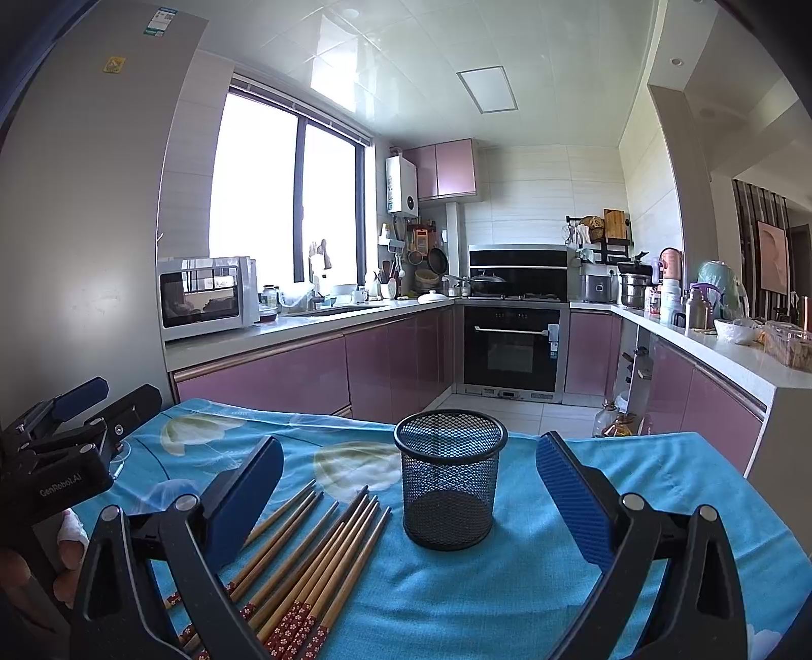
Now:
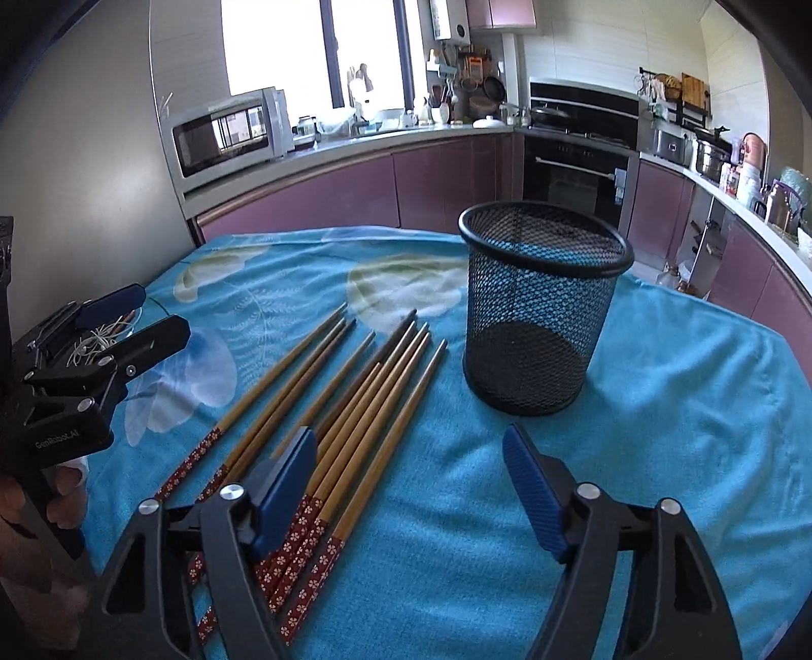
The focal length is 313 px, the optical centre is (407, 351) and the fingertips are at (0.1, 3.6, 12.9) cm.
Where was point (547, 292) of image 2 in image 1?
[455, 472]
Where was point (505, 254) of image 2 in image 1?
[422, 456]
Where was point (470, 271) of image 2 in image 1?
[402, 463]
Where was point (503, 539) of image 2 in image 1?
[438, 622]
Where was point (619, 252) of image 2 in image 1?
[499, 438]
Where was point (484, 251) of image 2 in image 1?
[409, 453]
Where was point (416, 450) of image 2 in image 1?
[373, 576]
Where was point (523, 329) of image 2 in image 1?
[443, 496]
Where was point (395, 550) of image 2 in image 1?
[364, 633]
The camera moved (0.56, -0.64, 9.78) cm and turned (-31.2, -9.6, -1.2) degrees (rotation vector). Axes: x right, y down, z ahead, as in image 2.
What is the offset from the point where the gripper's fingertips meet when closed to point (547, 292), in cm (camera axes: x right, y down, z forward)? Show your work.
Same point in image 1: (455, 472)
Lens distortion: too large to triangulate
Depth by eye ~ 11.9 cm
Right of the camera ~ 5.8 cm
Down from the camera ~ -2.5 cm
Offset = (right, down, depth) - fingertips = (5.8, -2.5, 11.9) - (0.1, 3.6, 12.9) = (5.7, -6.1, -1.0) cm
Between the fingers? no
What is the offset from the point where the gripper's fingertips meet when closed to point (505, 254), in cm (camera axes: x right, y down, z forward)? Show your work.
Same point in image 1: (422, 456)
Lens distortion: too large to triangulate
Depth by eye ~ 11.5 cm
Right of the camera ~ 3.8 cm
Down from the camera ~ -3.8 cm
Offset = (right, down, depth) - fingertips = (3.8, -3.8, 11.5) - (0.1, 3.6, 12.9) = (3.7, -7.4, -1.4) cm
Between the fingers? no
